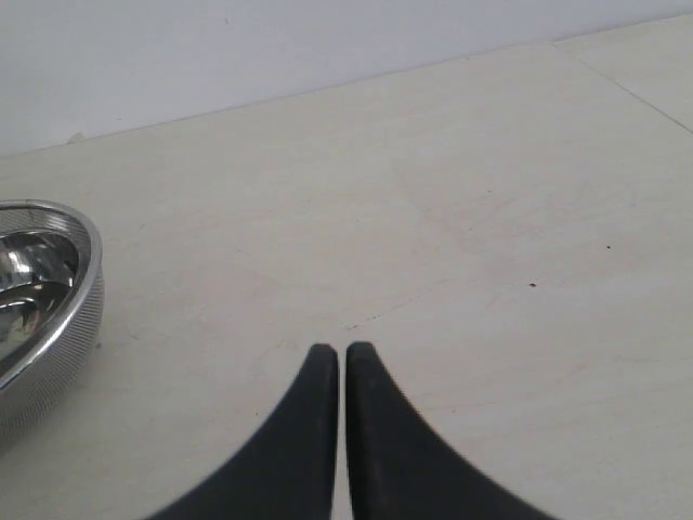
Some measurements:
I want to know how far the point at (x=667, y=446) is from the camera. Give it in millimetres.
approximately 257 mm
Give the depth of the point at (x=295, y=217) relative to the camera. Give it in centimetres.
approximately 45.8 cm
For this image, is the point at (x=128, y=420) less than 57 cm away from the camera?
yep
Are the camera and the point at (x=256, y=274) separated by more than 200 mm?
yep
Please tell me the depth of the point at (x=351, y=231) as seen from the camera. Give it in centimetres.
approximately 42.9 cm
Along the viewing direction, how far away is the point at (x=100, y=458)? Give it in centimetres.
approximately 29.8 cm
